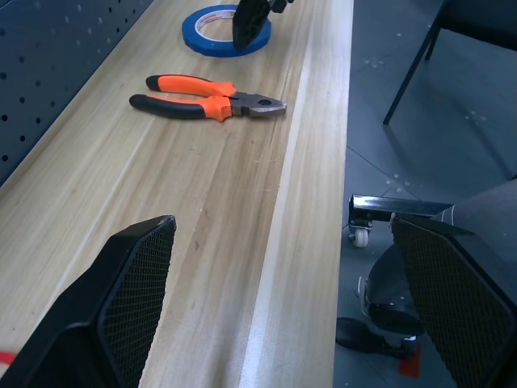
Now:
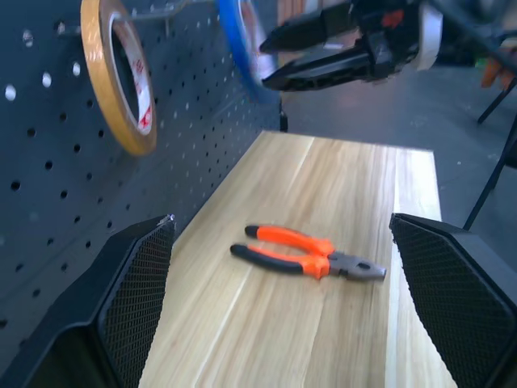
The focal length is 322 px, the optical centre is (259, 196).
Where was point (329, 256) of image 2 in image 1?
[230, 97]
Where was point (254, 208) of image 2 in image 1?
[158, 61]
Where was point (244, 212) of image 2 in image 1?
[147, 66]
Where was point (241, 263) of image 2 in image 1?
[144, 115]
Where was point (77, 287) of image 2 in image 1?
on the gripper
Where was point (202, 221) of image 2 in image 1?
[100, 78]
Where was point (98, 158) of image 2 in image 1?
out of view
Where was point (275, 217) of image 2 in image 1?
[181, 68]
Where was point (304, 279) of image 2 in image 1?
[207, 122]
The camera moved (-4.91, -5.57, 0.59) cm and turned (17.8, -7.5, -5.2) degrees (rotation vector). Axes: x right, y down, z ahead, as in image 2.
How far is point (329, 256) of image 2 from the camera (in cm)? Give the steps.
Match in image 1: (230, 97)
Lens distortion: small
Corrected for the turn = (230, 97) rotated by (-17.8, 7.5, 5.2) degrees = (277, 200)
Shift in y = 200 - 256 = -56 px
Pixels from centre = 200 - 196 = 4 px
Depth = (focal length * move down - pixels from centre * move ahead) / shift = (322 * (-5.57) - 4 * 0.59) / (-56) = (-1793.54 - 2.36) / (-56) = -1795.9 / (-56) = 32.1 cm
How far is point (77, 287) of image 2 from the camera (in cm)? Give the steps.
Match in image 1: it moves with the camera, so can't triangulate
Estimated depth ~ 6.4 cm
